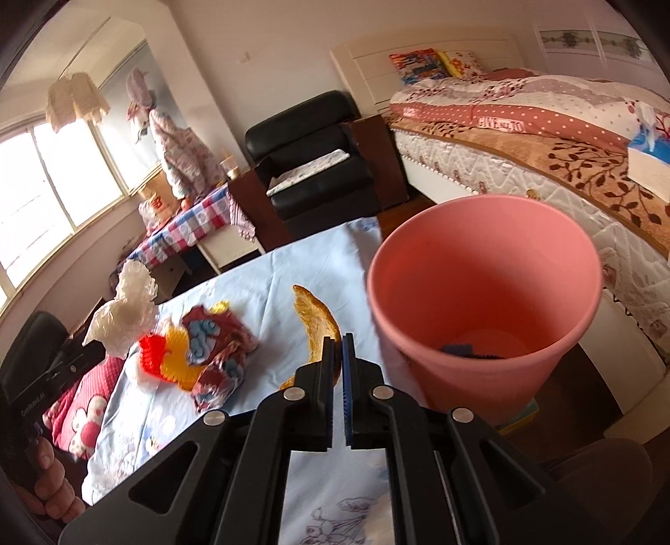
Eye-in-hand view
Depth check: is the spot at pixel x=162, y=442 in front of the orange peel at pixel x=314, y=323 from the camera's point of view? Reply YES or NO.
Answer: NO
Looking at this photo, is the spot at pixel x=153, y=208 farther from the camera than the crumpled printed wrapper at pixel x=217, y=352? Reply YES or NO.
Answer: YES
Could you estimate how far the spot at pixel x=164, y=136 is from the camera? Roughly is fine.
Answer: 130 cm
